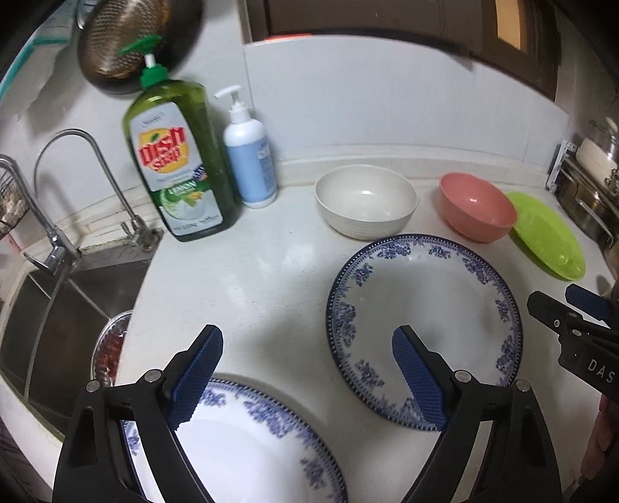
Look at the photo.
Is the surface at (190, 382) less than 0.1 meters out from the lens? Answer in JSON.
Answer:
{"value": true}
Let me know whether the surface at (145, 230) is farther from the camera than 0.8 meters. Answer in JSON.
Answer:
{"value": false}
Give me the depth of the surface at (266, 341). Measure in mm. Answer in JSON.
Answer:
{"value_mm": 209}
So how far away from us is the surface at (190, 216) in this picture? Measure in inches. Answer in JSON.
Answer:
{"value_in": 10.9}
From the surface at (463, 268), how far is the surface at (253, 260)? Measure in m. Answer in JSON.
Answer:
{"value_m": 0.247}
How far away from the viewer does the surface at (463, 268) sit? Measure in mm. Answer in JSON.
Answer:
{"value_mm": 231}
